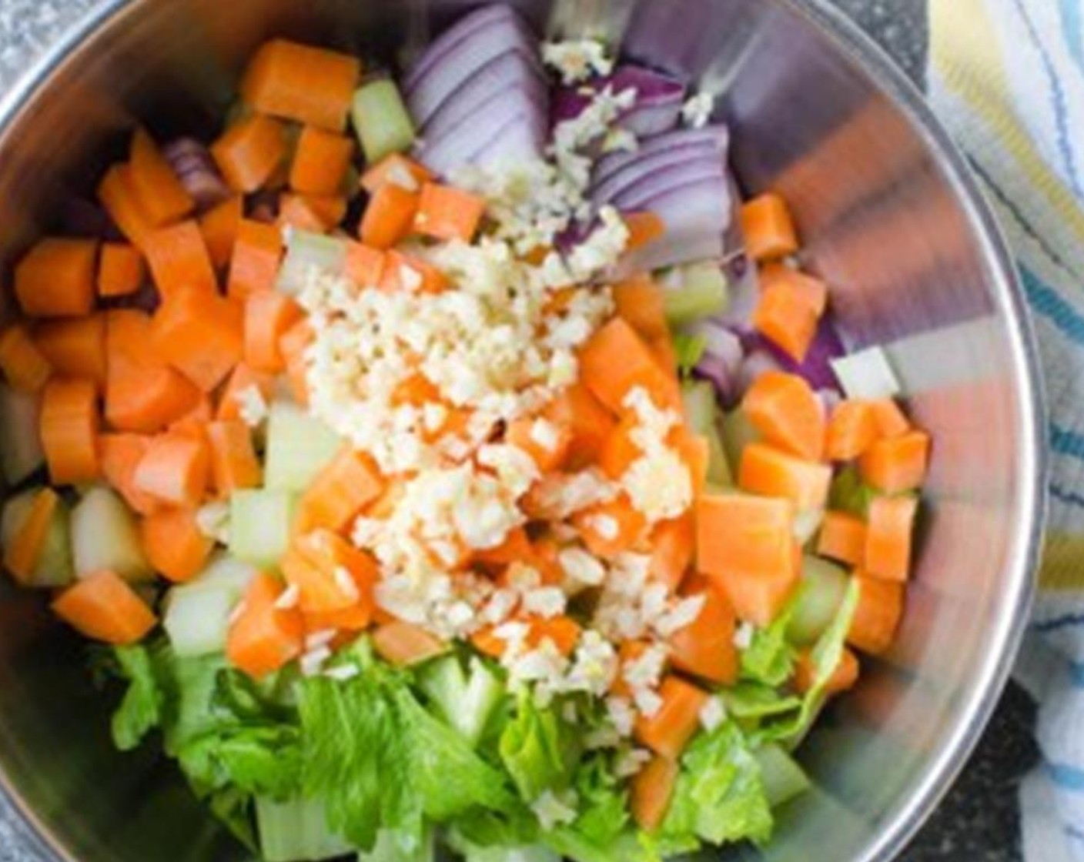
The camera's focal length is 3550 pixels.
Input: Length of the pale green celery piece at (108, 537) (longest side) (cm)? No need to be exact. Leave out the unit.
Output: 2
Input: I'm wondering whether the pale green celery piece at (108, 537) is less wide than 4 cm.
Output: yes
